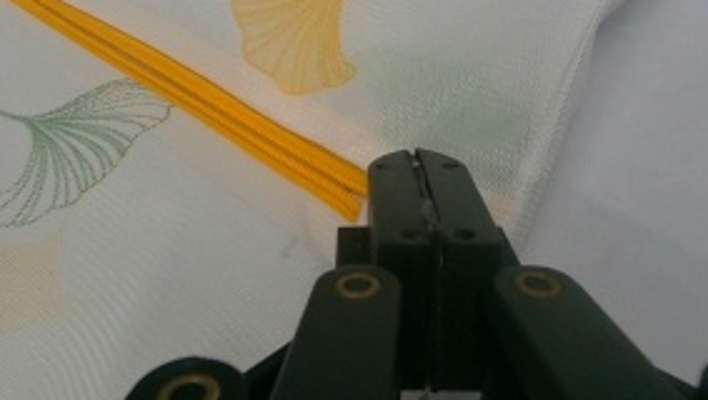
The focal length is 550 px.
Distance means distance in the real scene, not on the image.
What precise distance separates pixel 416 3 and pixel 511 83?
30 millimetres

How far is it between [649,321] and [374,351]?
60 mm

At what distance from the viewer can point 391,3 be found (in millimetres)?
117

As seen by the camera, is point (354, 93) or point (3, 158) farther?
point (3, 158)

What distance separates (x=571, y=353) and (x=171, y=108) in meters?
0.113

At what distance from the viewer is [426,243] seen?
72 mm

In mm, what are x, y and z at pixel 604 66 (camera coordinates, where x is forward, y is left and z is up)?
(106, -50, 27)

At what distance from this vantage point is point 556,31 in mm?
98

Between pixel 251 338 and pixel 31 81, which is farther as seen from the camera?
pixel 31 81

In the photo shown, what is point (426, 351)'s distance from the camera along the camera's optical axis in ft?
0.249

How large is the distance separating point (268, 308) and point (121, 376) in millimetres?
32

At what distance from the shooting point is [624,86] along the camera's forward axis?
0.348 ft

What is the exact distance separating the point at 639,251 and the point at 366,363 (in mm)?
64

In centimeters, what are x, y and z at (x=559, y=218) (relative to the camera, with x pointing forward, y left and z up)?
(9.4, -3.6, -0.3)

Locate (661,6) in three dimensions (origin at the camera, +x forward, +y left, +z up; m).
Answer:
(0.109, -0.064, 0.040)

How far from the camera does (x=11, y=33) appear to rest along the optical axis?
0.177m

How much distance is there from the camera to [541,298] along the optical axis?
2.54 inches

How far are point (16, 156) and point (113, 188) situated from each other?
0.044 m

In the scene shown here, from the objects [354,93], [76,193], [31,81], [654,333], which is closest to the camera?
[654,333]

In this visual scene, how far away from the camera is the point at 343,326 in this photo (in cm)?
6.2

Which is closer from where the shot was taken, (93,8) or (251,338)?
(251,338)

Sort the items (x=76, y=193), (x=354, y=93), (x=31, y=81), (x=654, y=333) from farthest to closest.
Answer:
(x=31, y=81) → (x=76, y=193) → (x=354, y=93) → (x=654, y=333)

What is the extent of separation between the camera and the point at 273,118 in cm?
12.0
